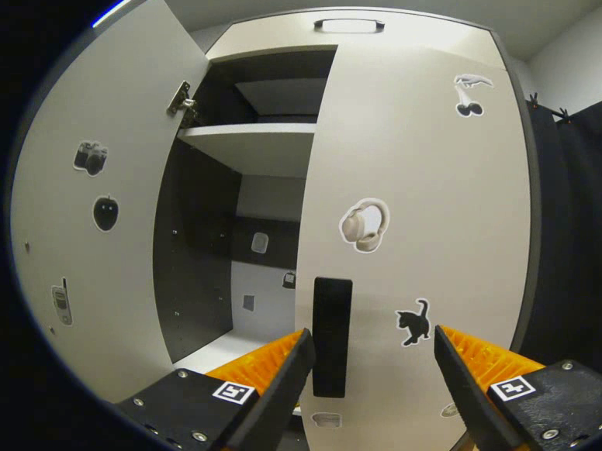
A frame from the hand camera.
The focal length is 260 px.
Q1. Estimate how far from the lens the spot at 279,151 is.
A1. Around 39.4 cm.

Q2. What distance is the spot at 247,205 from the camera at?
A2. Around 64.2 cm.

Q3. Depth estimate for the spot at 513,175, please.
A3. Around 18.5 cm.

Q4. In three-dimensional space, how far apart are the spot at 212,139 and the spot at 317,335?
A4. Around 35.3 cm.

